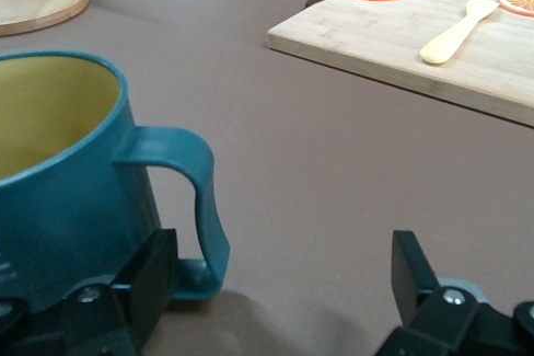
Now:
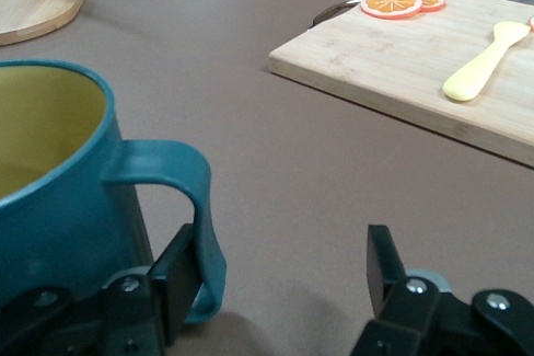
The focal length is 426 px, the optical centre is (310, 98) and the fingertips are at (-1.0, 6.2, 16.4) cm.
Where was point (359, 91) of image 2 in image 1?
[348, 59]
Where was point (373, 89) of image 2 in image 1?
[360, 57]
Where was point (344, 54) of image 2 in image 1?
[333, 30]
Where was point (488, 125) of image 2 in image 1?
[458, 82]
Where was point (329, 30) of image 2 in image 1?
[320, 10]
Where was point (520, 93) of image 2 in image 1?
[487, 57]
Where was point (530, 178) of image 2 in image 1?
[492, 124]
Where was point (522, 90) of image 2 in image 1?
[489, 54]
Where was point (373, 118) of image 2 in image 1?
[361, 83]
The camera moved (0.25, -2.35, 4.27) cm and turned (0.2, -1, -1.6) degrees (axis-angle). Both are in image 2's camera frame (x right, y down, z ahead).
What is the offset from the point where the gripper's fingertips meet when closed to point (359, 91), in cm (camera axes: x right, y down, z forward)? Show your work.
Match in image 1: (348, 59)
Lens distortion: small
Corrected for the turn = (348, 59) rotated by (-0.2, 1, 1.6) degrees = (357, 62)
Shift in y = 62 - 91 = -29 px
Pixels from centre = 62 - 98 = -36 px
Depth = (focal length * move down - pixels from centre * move ahead) / shift = (426 * (-2.35) - (-36) * 4.27) / (-29) = (-1001.1 - (-153.72)) / (-29) = -847.38 / (-29) = 29.2 cm
Right of the camera = (x - centre x) * depth / focal length = (359 - 310) * 29.2 / 426 = 3.4 cm
Down from the camera = (y - centre y) * depth / focal length = (91 - 98) * 29.2 / 426 = -0.5 cm
From the fingertips = (right, down, depth) - fingertips = (3.4, -0.5, 29.2) - (-1.0, 6.2, 16.4) = (4.4, -6.7, 12.8) cm
Would the fingertips close on that exact spot? no
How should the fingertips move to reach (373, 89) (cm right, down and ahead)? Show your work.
Match in image 1: (360, 57)
Lens distortion: small
Corrected for the turn = (360, 57) rotated by (-0.2, 1, 1.6) degrees = (369, 60)
Shift in y = 60 - 89 = -29 px
Pixels from centre = 60 - 98 = -38 px
Depth = (focal length * move down - pixels from centre * move ahead) / shift = (426 * (-2.35) - (-38) * 4.27) / (-29) = (-1001.1 - (-162.26)) / (-29) = -838.84 / (-29) = 28.9 cm
Right of the camera = (x - centre x) * depth / focal length = (373 - 310) * 28.9 / 426 = 4.3 cm
Down from the camera = (y - centre y) * depth / focal length = (89 - 98) * 28.9 / 426 = -0.6 cm
From the fingertips = (right, down, depth) - fingertips = (4.3, -0.6, 28.9) - (-1.0, 6.2, 16.4) = (5.3, -6.8, 12.5) cm
Would the fingertips close on that exact spot? no
